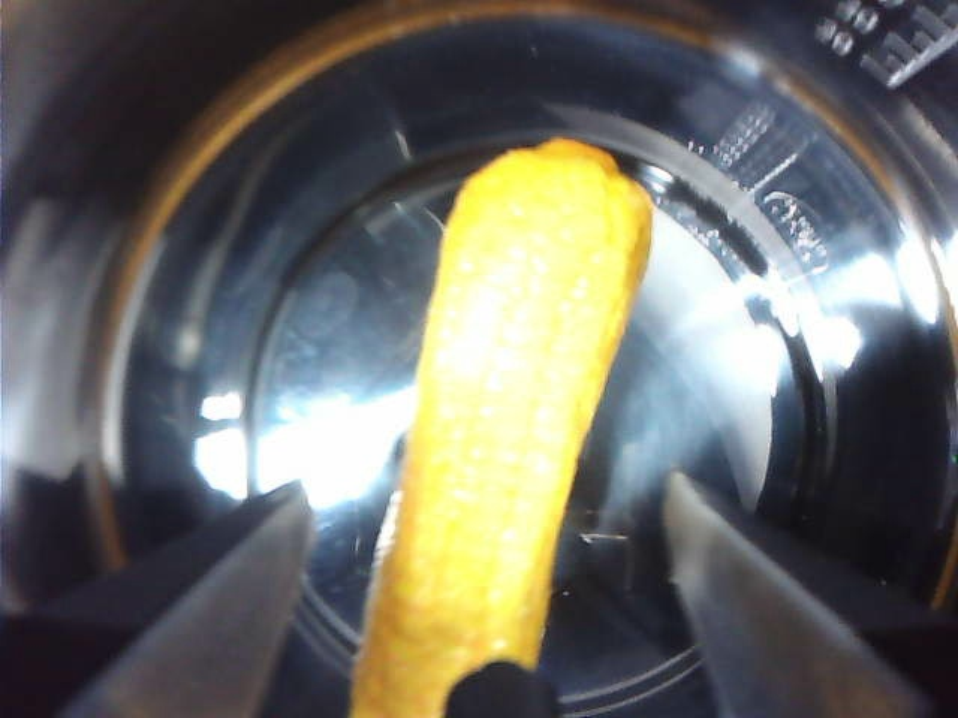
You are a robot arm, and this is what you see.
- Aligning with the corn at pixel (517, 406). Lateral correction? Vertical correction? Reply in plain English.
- Adjust 4 mm to the right and 24 mm up.
